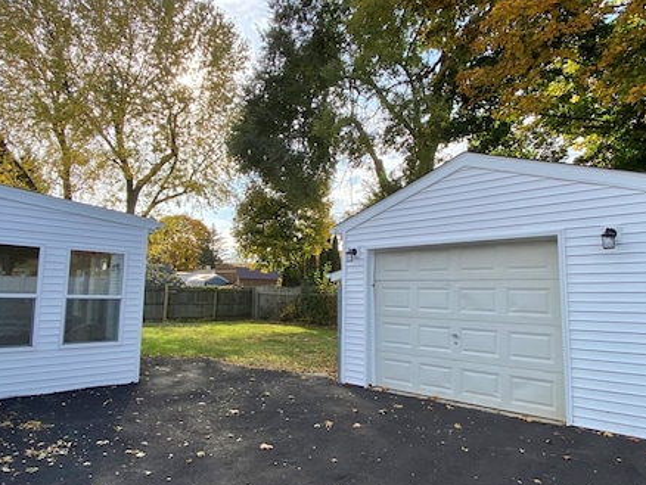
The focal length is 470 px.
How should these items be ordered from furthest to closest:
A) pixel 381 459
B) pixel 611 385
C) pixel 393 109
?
pixel 393 109
pixel 611 385
pixel 381 459

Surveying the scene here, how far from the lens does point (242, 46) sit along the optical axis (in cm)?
1596

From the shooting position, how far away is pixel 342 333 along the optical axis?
298 inches

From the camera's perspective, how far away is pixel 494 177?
6.11m

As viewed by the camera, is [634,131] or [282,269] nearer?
[634,131]

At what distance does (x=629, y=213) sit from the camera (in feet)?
16.7

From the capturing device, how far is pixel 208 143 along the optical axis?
1569 cm

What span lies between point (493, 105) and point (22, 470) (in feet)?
38.7

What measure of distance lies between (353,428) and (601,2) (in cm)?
932

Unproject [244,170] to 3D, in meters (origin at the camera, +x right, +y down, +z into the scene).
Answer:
(-2.45, -2.24, 14.67)

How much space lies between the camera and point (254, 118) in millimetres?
14082

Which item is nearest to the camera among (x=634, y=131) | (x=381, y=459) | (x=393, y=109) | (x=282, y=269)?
(x=381, y=459)

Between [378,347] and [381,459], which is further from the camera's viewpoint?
[378,347]

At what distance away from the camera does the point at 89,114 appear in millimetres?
14044

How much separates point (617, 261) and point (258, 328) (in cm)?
1309

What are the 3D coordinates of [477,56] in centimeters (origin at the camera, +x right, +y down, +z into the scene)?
(353, -425, 1079)

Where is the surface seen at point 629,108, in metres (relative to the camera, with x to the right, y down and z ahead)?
(6.24, -2.74, 9.59)

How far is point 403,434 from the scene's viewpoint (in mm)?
4998

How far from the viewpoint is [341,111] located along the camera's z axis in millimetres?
13817

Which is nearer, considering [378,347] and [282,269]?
[378,347]

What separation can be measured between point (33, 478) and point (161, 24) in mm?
13837

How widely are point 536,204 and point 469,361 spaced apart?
86.8 inches

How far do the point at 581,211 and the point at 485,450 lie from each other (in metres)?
2.89
